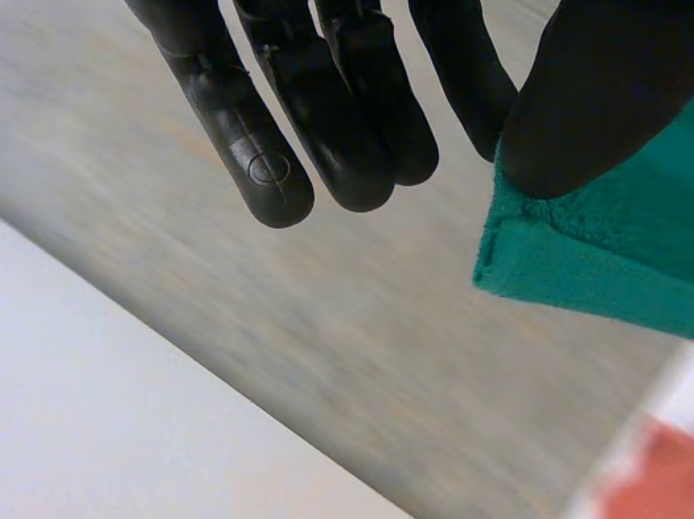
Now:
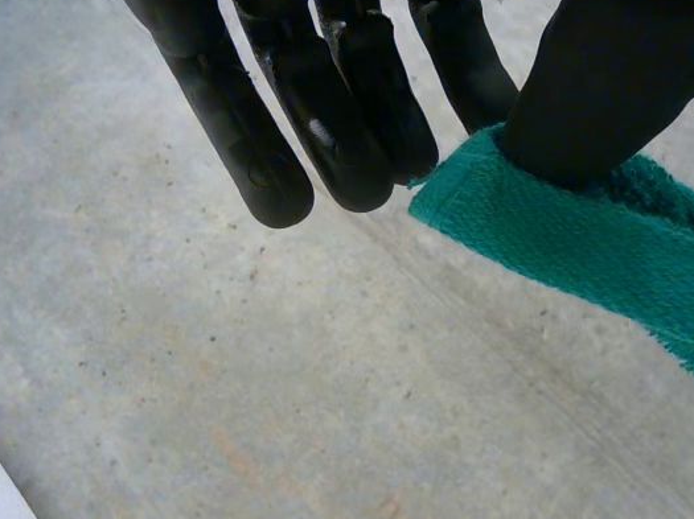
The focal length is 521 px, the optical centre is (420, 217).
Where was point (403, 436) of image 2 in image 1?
hidden
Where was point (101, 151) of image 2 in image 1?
out of view
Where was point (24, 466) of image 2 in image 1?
[21, 209]
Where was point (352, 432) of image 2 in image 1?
hidden
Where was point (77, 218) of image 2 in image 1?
out of view
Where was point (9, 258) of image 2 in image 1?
out of view
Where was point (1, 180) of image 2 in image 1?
out of view
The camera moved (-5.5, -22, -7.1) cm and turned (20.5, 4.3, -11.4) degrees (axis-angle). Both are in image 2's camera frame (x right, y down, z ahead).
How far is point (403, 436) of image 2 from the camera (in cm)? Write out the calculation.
In image 1: hidden, so can't triangulate
Depth by eye ≈ 68.1 cm
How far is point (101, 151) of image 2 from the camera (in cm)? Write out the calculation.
In image 1: out of view, so can't triangulate
Depth by eye ≈ 85.4 cm
